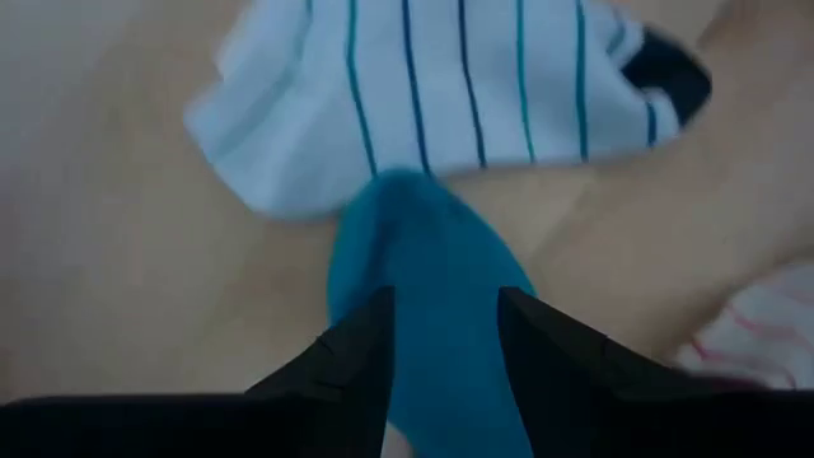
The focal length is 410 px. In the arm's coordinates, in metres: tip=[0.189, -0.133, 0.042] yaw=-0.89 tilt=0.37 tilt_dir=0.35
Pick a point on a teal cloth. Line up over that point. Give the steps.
Teal cloth: pixel (433, 305)
Spot straight below the gripper: (425, 286)
Error right in the picture ≈ 0.003 m
Error up in the picture ≈ -0.006 m
Picture right, in the arm's axes = (cos(yaw), sin(yaw)) = (cos(-0.89), sin(-0.89)) = (0.629, -0.777)
Picture up, in the arm's axes = (-sin(yaw), cos(yaw)) = (0.777, 0.629)
Move = error right * picture right + error up * picture up = 0.003 * (0.629, -0.777) + (-0.006) * (0.777, 0.629) = (-0.003, -0.006) m
New position = tip + move = (0.189, -0.133) + (-0.003, -0.006) = (0.186, -0.139) m
Length of the move = sqrt((-0.003)^2 + (-0.006)^2) = 0.007 m
Lined up to begin with (within 0.02 m)? 0.007 < 0.02, so yes
